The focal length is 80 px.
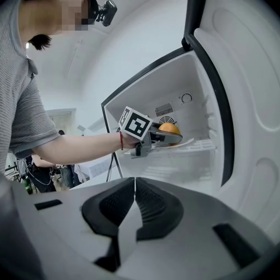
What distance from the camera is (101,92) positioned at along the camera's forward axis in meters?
1.343

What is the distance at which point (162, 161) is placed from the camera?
0.464 m

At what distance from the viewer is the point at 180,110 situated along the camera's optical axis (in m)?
0.355

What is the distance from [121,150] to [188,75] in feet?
1.306

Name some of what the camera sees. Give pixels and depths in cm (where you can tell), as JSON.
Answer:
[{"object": "fridge shelf", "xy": [198, 146], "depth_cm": 22.6}, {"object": "orange fruit", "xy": [169, 129], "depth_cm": 27.3}, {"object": "open door", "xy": [264, 109]}]

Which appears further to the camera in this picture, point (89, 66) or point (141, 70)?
point (89, 66)

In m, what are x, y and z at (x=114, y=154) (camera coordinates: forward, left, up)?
(0.372, 0.116, -0.068)

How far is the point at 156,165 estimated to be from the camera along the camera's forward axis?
49.2 centimetres

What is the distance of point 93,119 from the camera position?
176.3cm

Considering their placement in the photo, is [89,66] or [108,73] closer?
[108,73]

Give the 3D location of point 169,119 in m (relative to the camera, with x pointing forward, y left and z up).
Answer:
(0.387, -0.143, 0.096)

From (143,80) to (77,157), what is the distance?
0.296 m

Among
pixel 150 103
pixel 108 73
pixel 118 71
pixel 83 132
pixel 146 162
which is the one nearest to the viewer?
pixel 150 103

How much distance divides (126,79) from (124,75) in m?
0.074

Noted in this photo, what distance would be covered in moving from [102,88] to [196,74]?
1631 mm

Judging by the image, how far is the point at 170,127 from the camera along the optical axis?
274 millimetres

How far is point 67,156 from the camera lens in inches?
7.13

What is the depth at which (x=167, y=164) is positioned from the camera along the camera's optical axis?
447 millimetres
